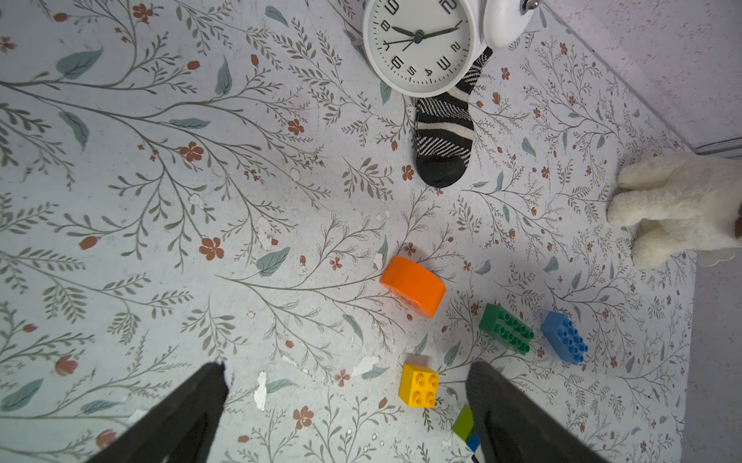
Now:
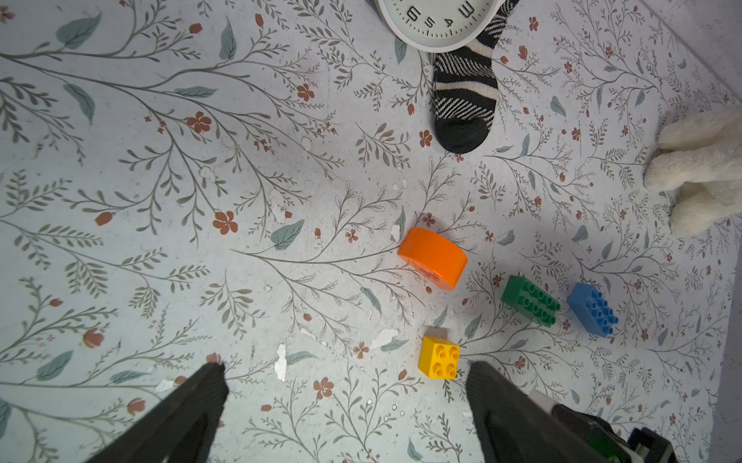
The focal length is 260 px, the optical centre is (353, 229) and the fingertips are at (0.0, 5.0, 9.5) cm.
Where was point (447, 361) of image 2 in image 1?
[427, 389]
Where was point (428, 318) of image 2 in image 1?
[408, 345]
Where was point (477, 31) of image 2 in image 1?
[455, 80]
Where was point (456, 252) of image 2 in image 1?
[436, 281]
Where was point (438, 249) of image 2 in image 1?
[418, 278]
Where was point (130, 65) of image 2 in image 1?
[127, 96]
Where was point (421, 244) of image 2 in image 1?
[402, 273]
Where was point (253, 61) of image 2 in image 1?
[247, 97]
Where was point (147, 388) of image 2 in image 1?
[119, 419]
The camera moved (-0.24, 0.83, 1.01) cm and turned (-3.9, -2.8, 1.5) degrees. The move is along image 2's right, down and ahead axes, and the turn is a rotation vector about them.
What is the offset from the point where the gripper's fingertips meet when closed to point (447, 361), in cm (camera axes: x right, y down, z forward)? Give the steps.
Same point in image 1: (427, 389)
Lens distortion: small
Corrected for the turn = (427, 389) rotated by (3.9, 2.8, -1.5) degrees = (442, 366)
Disparity in x = 442 - 447 = -5 px, too small to triangulate
Depth by eye ≈ 25.6 cm
Right of the camera ≈ 9.4 cm
Down from the camera ≈ 12.2 cm
Offset = (right, down, depth) - fingertips = (9.4, 12.2, 25.6) - (0.0, 5.0, 9.5) = (9.4, 7.2, 16.1) cm
Would closing now pinch that exact spot? no
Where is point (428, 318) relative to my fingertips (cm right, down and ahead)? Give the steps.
Same point in image 1: (408, 345)
Lens distortion: small
Corrected for the turn = (408, 345) rotated by (3.9, 2.8, -1.5) degrees = (422, 324)
Disparity in x = 422 - 428 = -6 px, too small to triangulate
Depth by eye ≈ 27.2 cm
Right of the camera ≈ 7.8 cm
Down from the camera ≈ 8.7 cm
Offset = (right, down, depth) - fingertips = (7.8, 8.7, 27.2) - (0.0, 5.0, 9.5) = (7.8, 3.7, 17.7) cm
Would closing now pinch that exact spot? no
